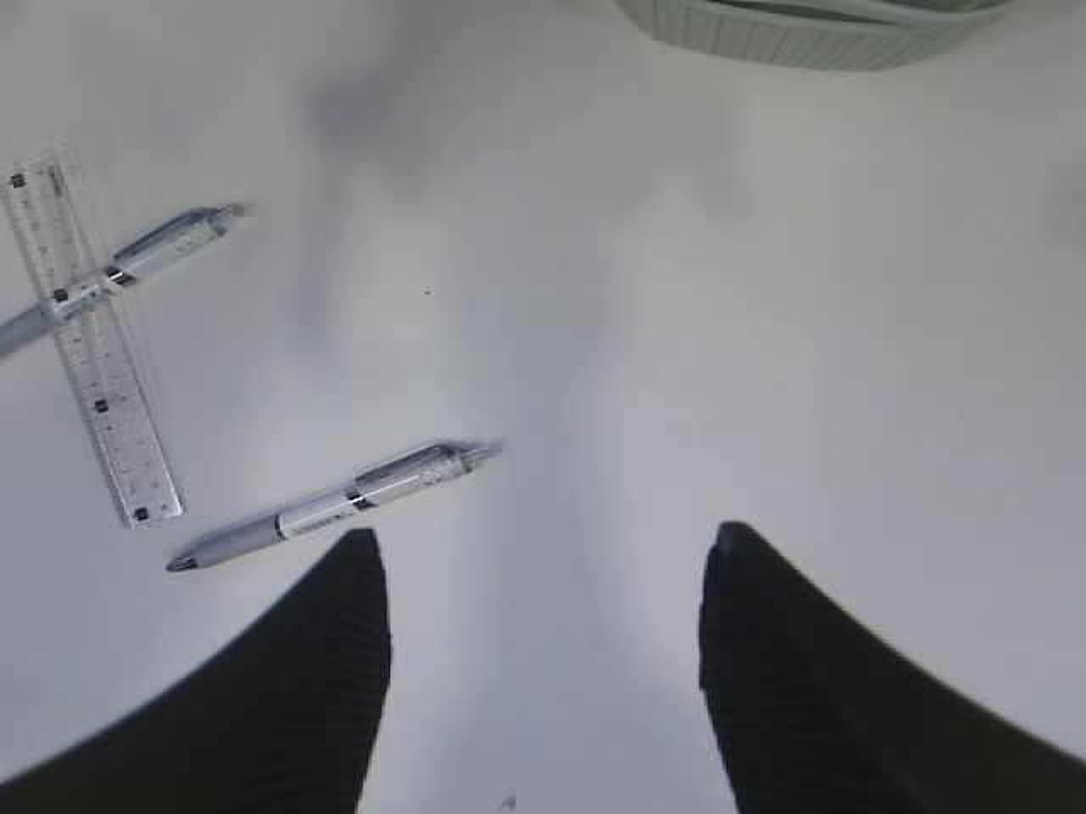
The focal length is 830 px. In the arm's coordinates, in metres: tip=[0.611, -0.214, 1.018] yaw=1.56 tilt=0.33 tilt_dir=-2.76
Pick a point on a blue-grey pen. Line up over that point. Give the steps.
Blue-grey pen: pixel (435, 465)
Going straight down, the gripper lands at: (600, 371)
Gap right in the image ~ -0.068 m
Gap up in the image ~ -0.038 m
Image right, in the arm's axes = (cos(yaw), sin(yaw)) = (cos(1.56), sin(1.56)) = (0.011, 1.000)
Image up, in the arm's axes = (-sin(yaw), cos(yaw)) = (-1.000, 0.011)
Move = gap right * image right + gap up * image up = -0.068 * (0.011, 1.000) + (-0.038) * (-1.000, 0.011) = (0.037, -0.068) m
Goal = tip + move = (0.611, -0.214) + (0.037, -0.068) = (0.648, -0.282) m
Length of the move = sqrt(0.037**2 + (-0.068)**2) = 0.077 m
Lined up before moving (within 0.02 m)? 0.077 >= 0.02, so no
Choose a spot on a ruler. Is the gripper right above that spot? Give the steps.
Ruler: pixel (43, 187)
Going straight down, the gripper lands at: (600, 371)
Gap right in the image ~ -0.244 m
Gap up in the image ~ 0.078 m
Image right, in the arm's axes = (cos(yaw), sin(yaw)) = (cos(1.56), sin(1.56)) = (0.011, 1.000)
Image up, in the arm's axes = (-sin(yaw), cos(yaw)) = (-1.000, 0.011)
Move = gap right * image right + gap up * image up = -0.244 * (0.011, 1.000) + 0.078 * (-1.000, 0.011) = (-0.081, -0.243) m
Goal = tip + move = (0.611, -0.214) + (-0.081, -0.243) = (0.530, -0.457) m
Length of the move = sqrt((-0.081)**2 + (-0.243)**2) = 0.256 m
Lined up (within 0.02 m)? 0.256 >= 0.02, so no
